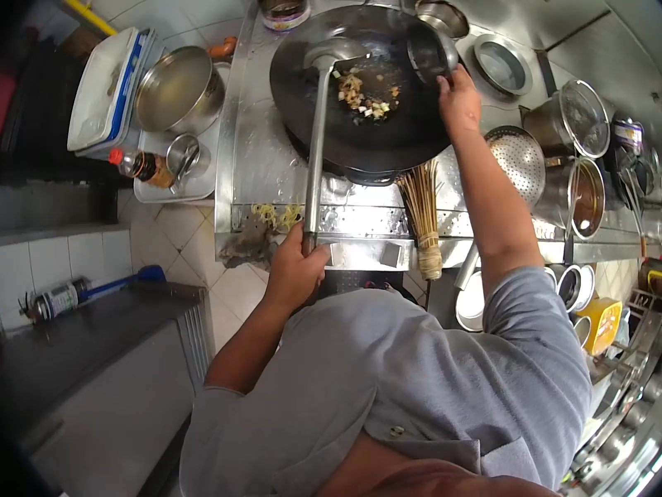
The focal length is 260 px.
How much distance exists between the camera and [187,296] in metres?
1.294

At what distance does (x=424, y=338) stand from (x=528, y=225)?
217 mm

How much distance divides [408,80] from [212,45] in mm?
927

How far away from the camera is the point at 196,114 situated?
554mm

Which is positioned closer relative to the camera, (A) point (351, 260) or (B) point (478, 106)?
(B) point (478, 106)

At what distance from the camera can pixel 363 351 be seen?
27.2 centimetres

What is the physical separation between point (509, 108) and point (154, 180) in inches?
42.83

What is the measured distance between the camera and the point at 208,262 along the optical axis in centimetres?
138.9

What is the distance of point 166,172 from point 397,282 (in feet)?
3.992

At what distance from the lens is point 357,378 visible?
0.228m

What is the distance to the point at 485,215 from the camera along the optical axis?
1.026 ft

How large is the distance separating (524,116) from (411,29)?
19.90 inches

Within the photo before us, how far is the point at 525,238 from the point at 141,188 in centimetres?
99.5

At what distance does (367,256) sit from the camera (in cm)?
61.3

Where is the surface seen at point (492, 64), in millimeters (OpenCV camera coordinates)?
(578, -665, 596)

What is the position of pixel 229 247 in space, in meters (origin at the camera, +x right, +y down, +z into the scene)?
(-0.252, 0.000, 0.595)

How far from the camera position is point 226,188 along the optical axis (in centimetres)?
63.2

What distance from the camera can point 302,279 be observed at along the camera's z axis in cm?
33.8

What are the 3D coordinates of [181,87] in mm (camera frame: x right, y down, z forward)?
(-410, -418, 488)
